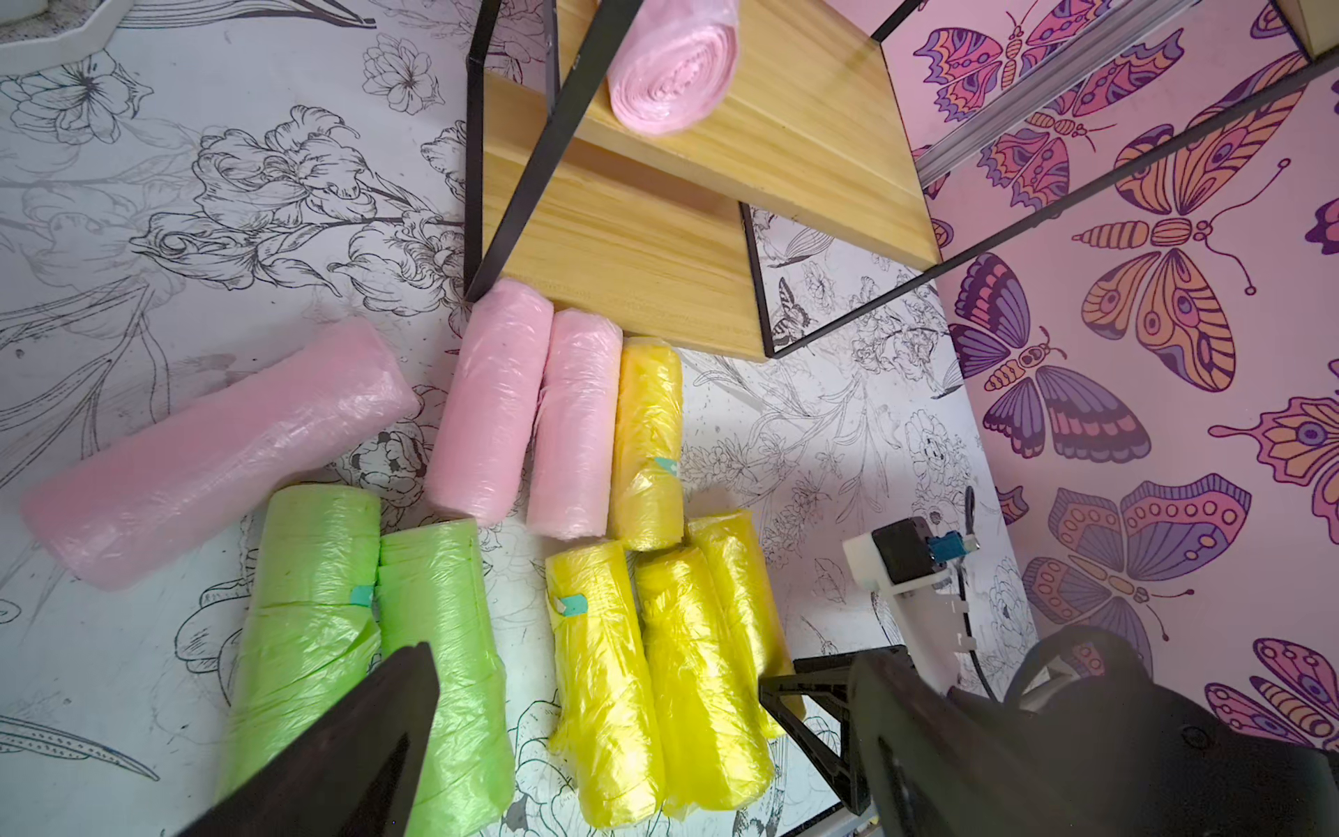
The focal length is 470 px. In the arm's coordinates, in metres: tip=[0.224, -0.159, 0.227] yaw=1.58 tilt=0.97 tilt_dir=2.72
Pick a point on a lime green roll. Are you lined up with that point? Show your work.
Lime green roll: pixel (429, 577)
Spot straight below the gripper: (465, 638)
Gap right in the picture ~ -0.020 m
Gap up in the picture ~ 0.026 m
Picture right, in the arm's axes = (cos(yaw), sin(yaw)) = (cos(1.58), sin(1.58)) = (-0.009, 1.000)
Picture up, in the arm's axes = (-sin(yaw), cos(yaw)) = (-1.000, -0.009)
Move = gap right * picture right + gap up * picture up = -0.020 * (-0.009, 1.000) + 0.026 * (-1.000, -0.009) = (-0.026, -0.020) m
New position = tip + move = (0.224, -0.159) + (-0.026, -0.020) = (0.198, -0.179) m
Length of the move = sqrt((-0.026)**2 + (-0.020)**2) = 0.033 m
Lined up (within 0.02 m)? 0.033 >= 0.02, so no
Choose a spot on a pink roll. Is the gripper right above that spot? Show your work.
Pink roll: pixel (127, 510)
Spot straight below the gripper: (465, 638)
Gap right in the picture ~ -0.135 m
Gap up in the picture ~ 0.046 m
Picture right, in the arm's axes = (cos(yaw), sin(yaw)) = (cos(1.58), sin(1.58)) = (-0.009, 1.000)
Picture up, in the arm's axes = (-sin(yaw), cos(yaw)) = (-1.000, -0.009)
Move = gap right * picture right + gap up * picture up = -0.135 * (-0.009, 1.000) + 0.046 * (-1.000, -0.009) = (-0.045, -0.135) m
New position = tip + move = (0.224, -0.159) + (-0.045, -0.135) = (0.179, -0.294) m
Length of the move = sqrt((-0.045)**2 + (-0.135)**2) = 0.142 m
Lined up (within 0.02 m)? 0.142 >= 0.02, so no
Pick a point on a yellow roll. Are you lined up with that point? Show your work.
Yellow roll: pixel (607, 736)
Spot straight below the gripper: (465, 638)
Gap right in the picture ~ 0.083 m
Gap up in the picture ~ -0.049 m
Picture right, in the arm's axes = (cos(yaw), sin(yaw)) = (cos(1.58), sin(1.58)) = (-0.009, 1.000)
Picture up, in the arm's axes = (-sin(yaw), cos(yaw)) = (-1.000, -0.009)
Move = gap right * picture right + gap up * picture up = 0.083 * (-0.009, 1.000) + (-0.049) * (-1.000, -0.009) = (0.048, 0.083) m
New position = tip + move = (0.224, -0.159) + (0.048, 0.083) = (0.272, -0.076) m
Length of the move = sqrt(0.048**2 + 0.083**2) = 0.096 m
Lined up (within 0.02 m)? 0.096 >= 0.02, so no
